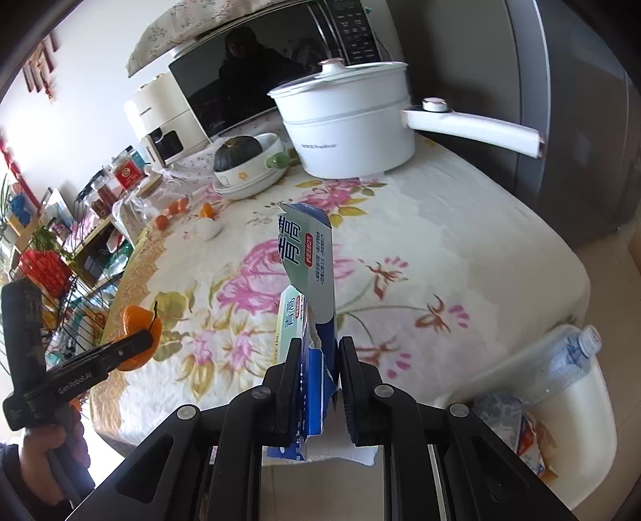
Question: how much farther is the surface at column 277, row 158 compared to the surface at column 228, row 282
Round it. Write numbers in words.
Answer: Five centimetres.

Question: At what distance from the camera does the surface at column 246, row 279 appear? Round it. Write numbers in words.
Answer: Thirty-one centimetres.

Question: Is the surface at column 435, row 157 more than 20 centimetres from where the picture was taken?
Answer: Yes.

